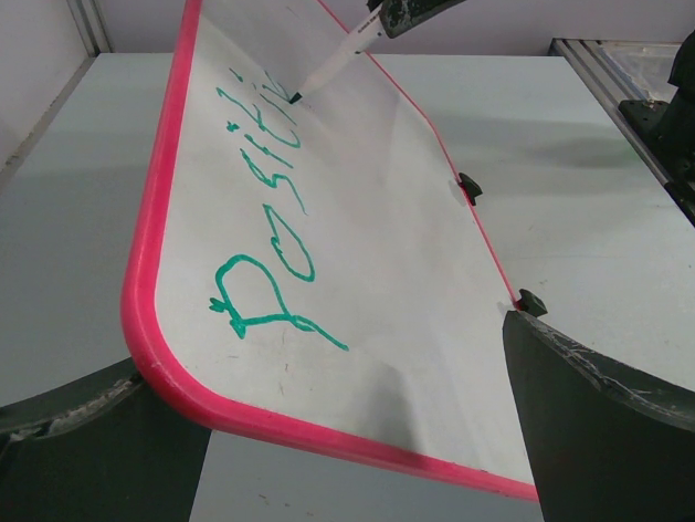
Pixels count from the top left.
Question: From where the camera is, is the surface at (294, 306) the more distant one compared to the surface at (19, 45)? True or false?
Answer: False.

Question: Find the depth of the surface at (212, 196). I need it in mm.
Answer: Roughly 144mm.

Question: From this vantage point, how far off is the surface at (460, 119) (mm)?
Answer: Roughly 597mm.

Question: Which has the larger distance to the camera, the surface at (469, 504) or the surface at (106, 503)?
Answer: The surface at (469, 504).

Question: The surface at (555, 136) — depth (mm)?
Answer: Roughly 578mm.

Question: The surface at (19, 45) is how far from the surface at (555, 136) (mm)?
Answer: Roughly 653mm.

